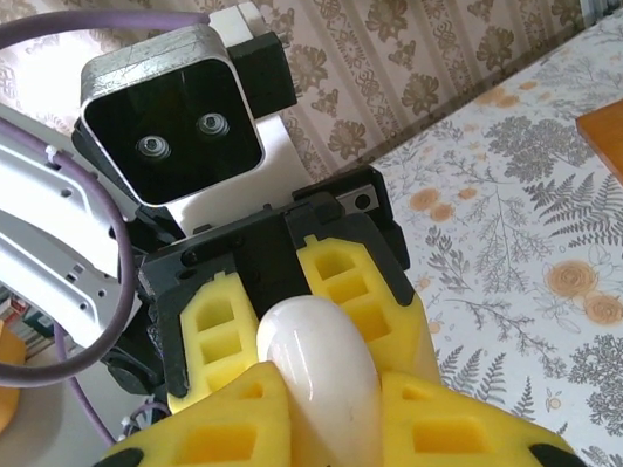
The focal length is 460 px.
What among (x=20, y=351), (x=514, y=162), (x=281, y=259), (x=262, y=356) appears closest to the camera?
(x=262, y=356)

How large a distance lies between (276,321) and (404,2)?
0.692m

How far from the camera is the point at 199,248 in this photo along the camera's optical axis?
0.523 ft

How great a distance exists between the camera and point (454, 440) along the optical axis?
0.234 ft

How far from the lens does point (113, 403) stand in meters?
0.614

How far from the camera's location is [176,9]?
0.611 meters

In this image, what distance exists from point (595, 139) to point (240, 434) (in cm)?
52.6

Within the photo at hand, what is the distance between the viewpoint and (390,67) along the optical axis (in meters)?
0.711

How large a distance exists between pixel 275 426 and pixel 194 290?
7.4 cm

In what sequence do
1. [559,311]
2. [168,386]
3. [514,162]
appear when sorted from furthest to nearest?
[514,162] → [559,311] → [168,386]

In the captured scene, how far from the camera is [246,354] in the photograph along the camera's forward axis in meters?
0.119

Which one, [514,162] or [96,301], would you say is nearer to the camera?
[96,301]

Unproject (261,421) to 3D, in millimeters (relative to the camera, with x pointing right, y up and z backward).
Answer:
(-8, -29, -72)

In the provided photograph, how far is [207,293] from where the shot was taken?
0.135 meters

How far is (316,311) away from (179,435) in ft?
0.108

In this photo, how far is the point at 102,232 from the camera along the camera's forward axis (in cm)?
28.6

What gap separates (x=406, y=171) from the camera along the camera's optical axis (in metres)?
0.639

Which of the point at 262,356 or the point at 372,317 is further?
the point at 372,317

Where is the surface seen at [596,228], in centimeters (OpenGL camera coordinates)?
(26.8, 0.4, -41.7)

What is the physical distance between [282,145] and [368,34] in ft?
1.929

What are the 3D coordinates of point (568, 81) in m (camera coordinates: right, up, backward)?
(0.347, 0.205, -0.593)

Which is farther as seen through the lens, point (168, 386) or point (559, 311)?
point (559, 311)
